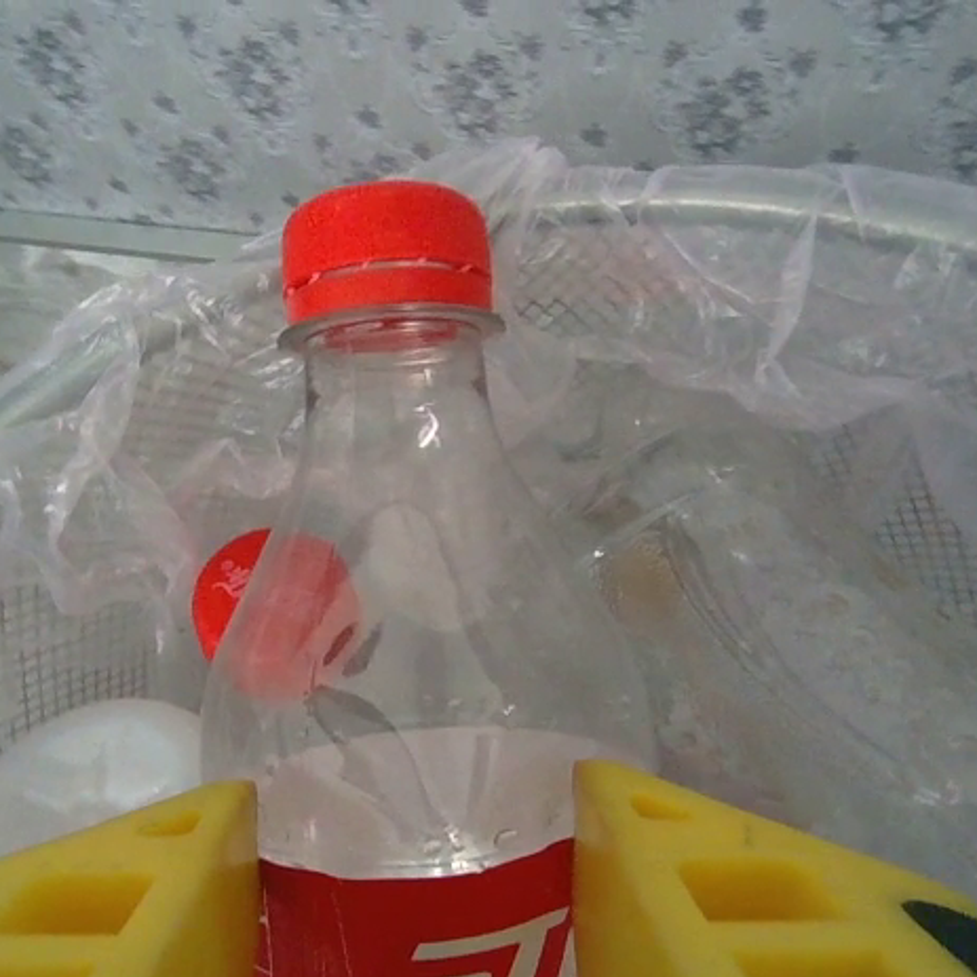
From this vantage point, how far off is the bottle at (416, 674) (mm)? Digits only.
83
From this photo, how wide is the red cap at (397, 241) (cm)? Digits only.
1.3
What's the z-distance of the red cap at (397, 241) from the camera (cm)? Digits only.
9.0
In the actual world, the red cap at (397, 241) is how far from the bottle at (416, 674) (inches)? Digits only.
1.8
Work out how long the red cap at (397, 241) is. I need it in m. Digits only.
0.023
